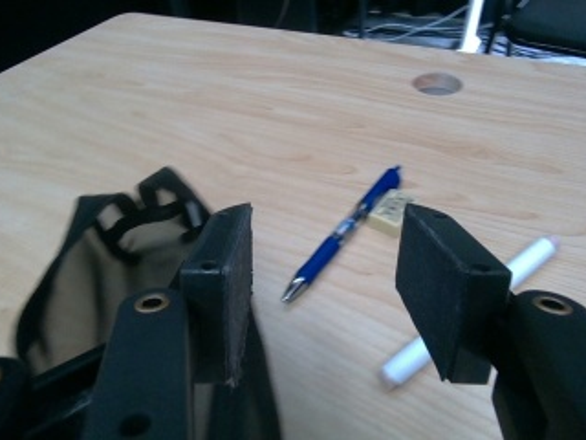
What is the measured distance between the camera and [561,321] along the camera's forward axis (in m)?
0.066

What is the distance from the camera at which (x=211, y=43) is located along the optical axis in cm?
54.6

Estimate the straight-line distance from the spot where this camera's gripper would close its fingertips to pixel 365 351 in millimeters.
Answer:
128

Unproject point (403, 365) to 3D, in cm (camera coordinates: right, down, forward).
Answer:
(5.6, 7.4, 20.1)

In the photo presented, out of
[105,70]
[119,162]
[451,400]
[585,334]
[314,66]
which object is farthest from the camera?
[105,70]

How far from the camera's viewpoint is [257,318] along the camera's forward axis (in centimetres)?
23.8

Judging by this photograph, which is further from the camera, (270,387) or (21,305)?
(21,305)

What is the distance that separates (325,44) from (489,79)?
0.673 ft

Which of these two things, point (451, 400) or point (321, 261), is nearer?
point (451, 400)

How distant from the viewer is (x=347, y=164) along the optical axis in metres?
0.335

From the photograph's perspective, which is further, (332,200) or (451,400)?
(332,200)

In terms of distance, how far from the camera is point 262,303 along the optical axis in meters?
0.246

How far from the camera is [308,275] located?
0.247 m

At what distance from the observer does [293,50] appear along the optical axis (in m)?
0.506

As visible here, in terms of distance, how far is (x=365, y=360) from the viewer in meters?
0.215

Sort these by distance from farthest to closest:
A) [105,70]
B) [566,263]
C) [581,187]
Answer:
[105,70]
[581,187]
[566,263]

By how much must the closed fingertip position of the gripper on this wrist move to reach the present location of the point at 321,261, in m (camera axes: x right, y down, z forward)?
(0.011, 0.018, 0.142)

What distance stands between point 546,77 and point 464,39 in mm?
1511

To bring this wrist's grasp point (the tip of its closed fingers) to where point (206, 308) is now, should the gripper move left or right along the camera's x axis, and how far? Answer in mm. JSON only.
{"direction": "left", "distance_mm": 23}

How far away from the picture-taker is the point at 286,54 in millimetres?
499

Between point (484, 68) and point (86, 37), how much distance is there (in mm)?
569

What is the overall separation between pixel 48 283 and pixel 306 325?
0.135 meters

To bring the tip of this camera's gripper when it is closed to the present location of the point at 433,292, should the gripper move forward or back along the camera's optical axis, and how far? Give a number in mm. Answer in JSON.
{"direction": "back", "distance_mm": 26}

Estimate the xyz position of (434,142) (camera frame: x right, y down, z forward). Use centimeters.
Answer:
(12.3, -6.8, 34.7)

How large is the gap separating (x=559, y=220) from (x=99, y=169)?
0.371 meters

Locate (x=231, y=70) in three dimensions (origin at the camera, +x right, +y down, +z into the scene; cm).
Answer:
(-7.4, -18.1, 47.9)

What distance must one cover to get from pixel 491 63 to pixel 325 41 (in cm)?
20.2
